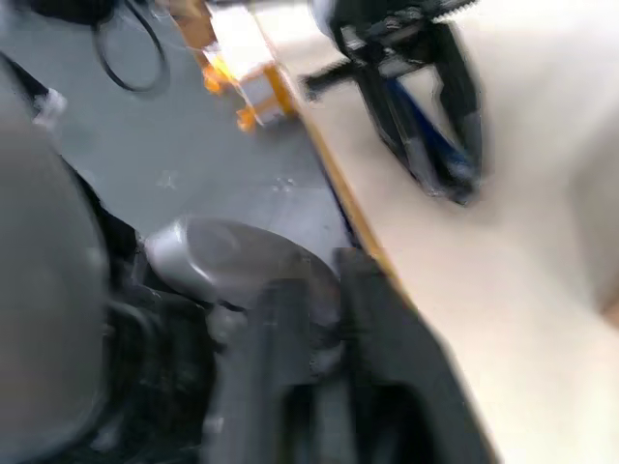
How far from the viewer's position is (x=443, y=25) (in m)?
0.177

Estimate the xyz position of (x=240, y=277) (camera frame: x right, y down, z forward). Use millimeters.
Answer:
(-60, 49, 383)

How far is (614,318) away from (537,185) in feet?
0.224

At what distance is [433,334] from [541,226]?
142mm

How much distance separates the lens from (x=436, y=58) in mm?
182

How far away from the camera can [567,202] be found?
0.178 m

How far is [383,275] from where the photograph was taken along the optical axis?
0.254ft

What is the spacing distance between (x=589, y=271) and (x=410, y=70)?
0.123 metres

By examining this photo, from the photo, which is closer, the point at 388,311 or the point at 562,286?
the point at 388,311

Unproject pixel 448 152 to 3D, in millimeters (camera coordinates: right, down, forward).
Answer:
(73, -38, 189)

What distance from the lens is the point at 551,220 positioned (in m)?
0.176

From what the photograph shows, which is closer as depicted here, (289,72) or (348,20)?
(348,20)

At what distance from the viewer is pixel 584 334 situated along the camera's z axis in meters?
0.150

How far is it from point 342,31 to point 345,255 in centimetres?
14.5

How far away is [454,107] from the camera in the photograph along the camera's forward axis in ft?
0.599

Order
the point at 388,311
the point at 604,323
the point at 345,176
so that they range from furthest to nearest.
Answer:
the point at 345,176
the point at 604,323
the point at 388,311

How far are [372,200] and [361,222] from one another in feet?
0.049

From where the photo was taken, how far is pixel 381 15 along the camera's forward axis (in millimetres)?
176

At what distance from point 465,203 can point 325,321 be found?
0.145m

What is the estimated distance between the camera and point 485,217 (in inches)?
7.30

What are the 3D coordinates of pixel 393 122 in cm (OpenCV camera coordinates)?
(4.6, -5.3, 19.1)

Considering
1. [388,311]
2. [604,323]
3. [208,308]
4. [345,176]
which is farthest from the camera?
[208,308]

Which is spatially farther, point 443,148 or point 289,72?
point 289,72
